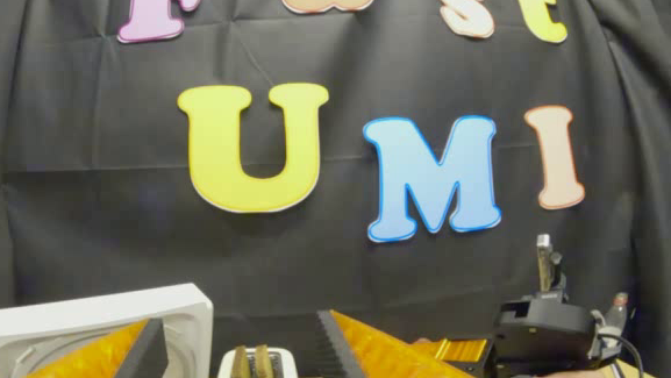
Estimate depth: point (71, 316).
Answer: 0.251 m.
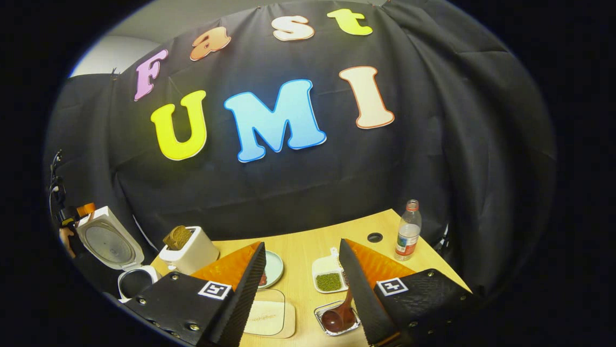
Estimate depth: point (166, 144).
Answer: 0.579 m.
